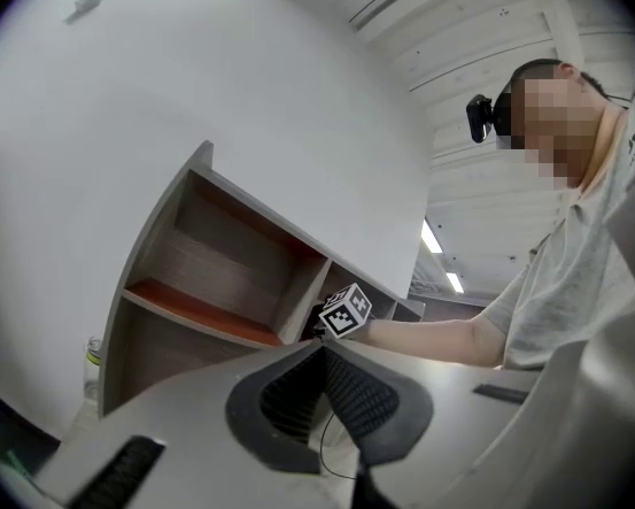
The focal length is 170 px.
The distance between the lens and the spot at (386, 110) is 74.3 cm.
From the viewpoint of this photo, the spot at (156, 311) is 18.5 cm away.
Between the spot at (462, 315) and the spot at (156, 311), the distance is 690.7 cm.
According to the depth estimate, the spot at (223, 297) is 35.5 cm from the camera.
